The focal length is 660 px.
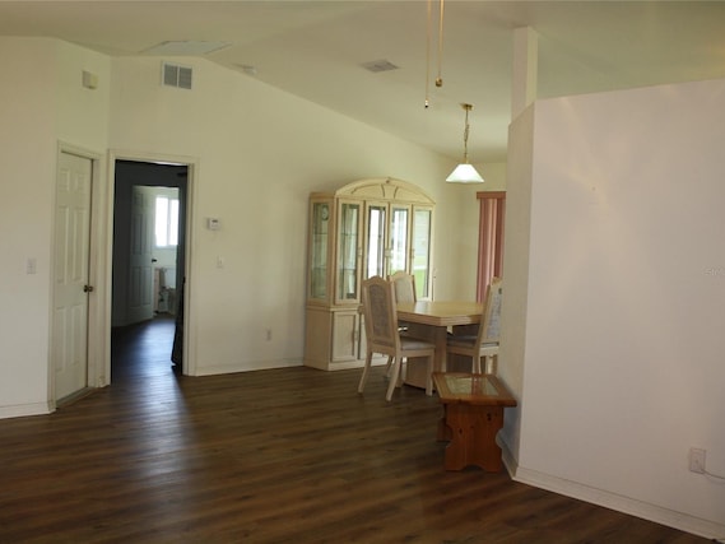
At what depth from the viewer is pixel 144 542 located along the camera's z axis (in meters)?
2.84

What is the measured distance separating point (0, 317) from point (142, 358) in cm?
244

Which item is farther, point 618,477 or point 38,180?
point 38,180

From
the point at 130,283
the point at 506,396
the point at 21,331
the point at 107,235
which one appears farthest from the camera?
the point at 130,283

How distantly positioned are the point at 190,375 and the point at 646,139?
4.48 m

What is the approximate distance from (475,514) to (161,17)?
11.8ft

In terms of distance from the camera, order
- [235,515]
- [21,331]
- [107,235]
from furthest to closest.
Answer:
[107,235] > [21,331] > [235,515]

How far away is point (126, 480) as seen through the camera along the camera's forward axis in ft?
11.6

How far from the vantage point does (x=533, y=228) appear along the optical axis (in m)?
3.75

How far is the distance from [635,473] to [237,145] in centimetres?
457

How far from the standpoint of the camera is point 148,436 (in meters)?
4.33

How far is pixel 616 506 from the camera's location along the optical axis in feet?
11.3

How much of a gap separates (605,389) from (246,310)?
3928 mm

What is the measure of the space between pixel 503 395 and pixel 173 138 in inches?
149

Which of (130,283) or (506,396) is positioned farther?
(130,283)

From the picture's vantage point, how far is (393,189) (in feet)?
23.5

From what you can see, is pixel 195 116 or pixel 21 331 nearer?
pixel 21 331

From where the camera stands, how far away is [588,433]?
353cm

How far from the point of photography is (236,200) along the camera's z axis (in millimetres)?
6433

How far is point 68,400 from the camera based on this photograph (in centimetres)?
511

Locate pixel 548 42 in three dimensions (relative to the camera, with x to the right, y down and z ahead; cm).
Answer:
(124, -153, 446)

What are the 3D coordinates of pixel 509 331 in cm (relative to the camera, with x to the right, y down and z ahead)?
(92, 38, 422)

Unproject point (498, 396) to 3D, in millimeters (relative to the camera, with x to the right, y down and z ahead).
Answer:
(798, 732, 3911)
